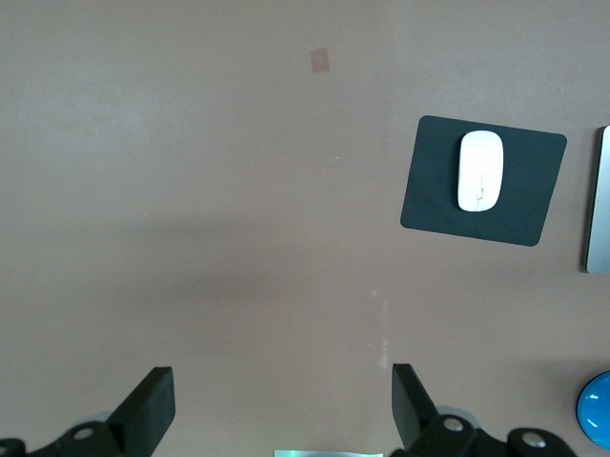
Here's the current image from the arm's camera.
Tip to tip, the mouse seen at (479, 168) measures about 110 mm.
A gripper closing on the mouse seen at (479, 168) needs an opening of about 59 mm.
